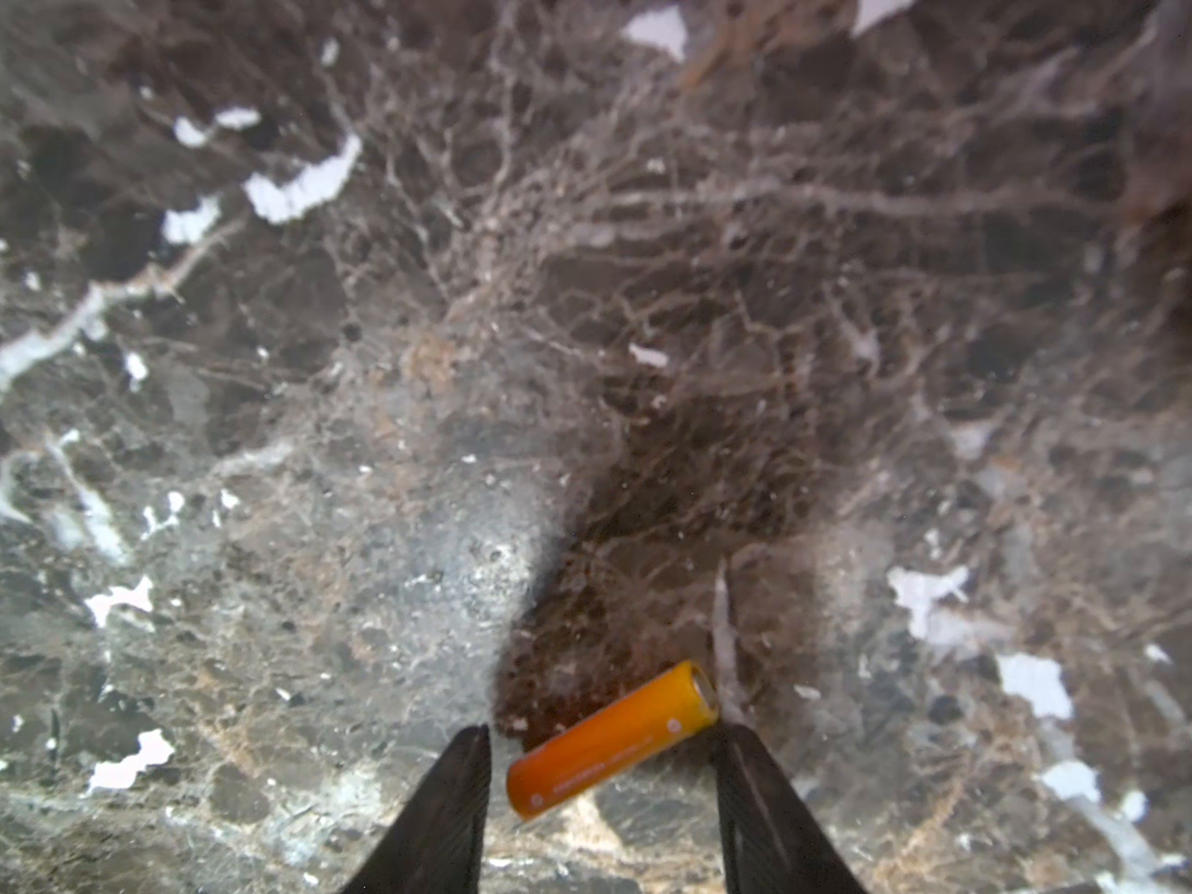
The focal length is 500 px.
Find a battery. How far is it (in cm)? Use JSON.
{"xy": [668, 709], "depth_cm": 8.7}
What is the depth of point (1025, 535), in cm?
7.8
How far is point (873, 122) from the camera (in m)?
0.067
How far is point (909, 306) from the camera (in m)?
0.072
